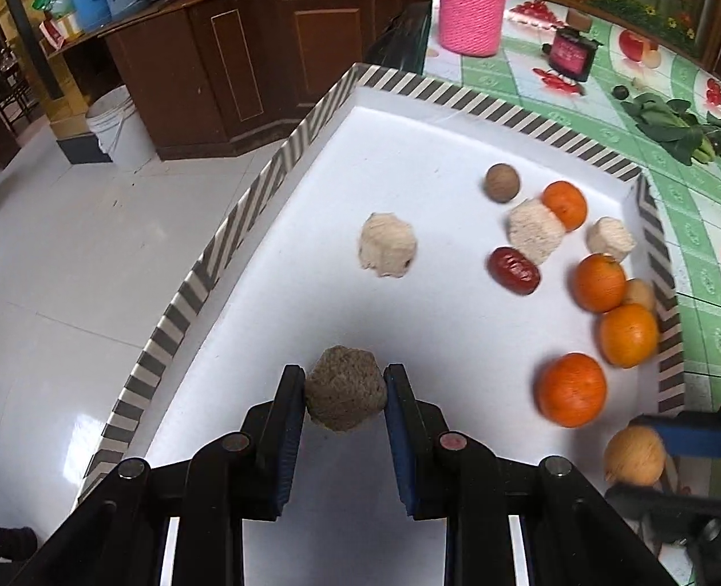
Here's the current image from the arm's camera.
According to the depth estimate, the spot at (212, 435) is 129 mm from the camera.
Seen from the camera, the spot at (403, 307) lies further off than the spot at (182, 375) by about 28 mm.
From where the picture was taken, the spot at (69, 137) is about 1322 mm away.
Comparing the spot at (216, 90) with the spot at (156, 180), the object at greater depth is the spot at (156, 180).
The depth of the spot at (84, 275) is 1116 mm.
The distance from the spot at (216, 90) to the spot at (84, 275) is 915 mm.
